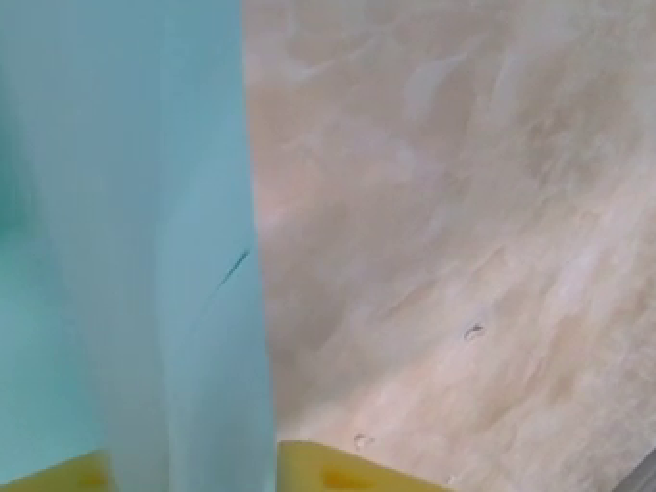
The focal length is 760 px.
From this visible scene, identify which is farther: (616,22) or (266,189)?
(616,22)

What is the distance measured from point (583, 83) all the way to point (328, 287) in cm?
11.2

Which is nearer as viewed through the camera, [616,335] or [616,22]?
[616,22]

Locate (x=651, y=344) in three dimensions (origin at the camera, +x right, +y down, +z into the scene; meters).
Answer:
(0.174, 0.053, 0.444)

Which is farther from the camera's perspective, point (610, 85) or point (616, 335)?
point (616, 335)

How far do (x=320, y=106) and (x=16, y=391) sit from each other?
7.7 centimetres

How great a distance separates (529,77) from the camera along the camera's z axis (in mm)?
209

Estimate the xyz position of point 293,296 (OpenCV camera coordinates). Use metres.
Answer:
(-0.008, 0.011, 0.170)

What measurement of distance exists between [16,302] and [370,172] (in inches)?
3.43

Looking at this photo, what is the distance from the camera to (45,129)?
4.00 inches

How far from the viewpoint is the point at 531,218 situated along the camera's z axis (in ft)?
0.818

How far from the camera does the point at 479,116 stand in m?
0.198

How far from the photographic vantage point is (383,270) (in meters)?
0.194

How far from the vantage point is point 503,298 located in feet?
0.851

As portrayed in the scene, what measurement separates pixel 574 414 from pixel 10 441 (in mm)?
314

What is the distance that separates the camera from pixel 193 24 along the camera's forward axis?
0.115 meters

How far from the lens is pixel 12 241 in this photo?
10.5 cm

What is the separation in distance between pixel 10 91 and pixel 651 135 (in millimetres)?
263

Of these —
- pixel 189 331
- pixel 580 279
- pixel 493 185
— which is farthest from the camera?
pixel 580 279

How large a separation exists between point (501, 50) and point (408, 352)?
8.7 centimetres

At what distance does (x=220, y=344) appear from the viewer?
0.156 metres

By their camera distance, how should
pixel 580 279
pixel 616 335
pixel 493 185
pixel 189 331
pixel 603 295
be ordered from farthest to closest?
pixel 616 335, pixel 603 295, pixel 580 279, pixel 493 185, pixel 189 331

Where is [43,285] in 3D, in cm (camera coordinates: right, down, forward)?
(-4.4, 0.6, 11.2)
